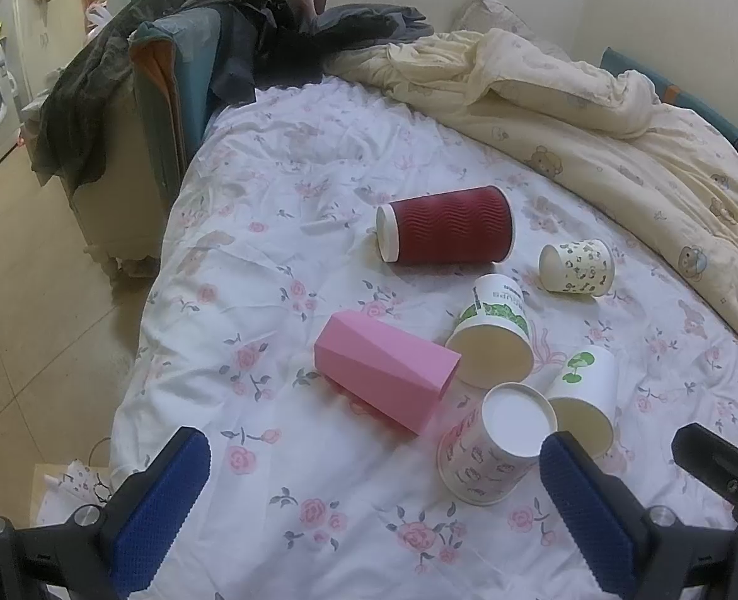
> So which is further, the surface at (x=183, y=460) or the surface at (x=173, y=585)?
the surface at (x=173, y=585)
> Taking the surface at (x=294, y=580) as the reference, how far behind it is the surface at (x=276, y=164) in depth?
32.8 centimeters
> For the surface at (x=367, y=406) and the surface at (x=341, y=194), which is farther from the camera?
the surface at (x=341, y=194)
> Compute the depth of the surface at (x=82, y=513) in camera coordinates.
5.9 centimeters
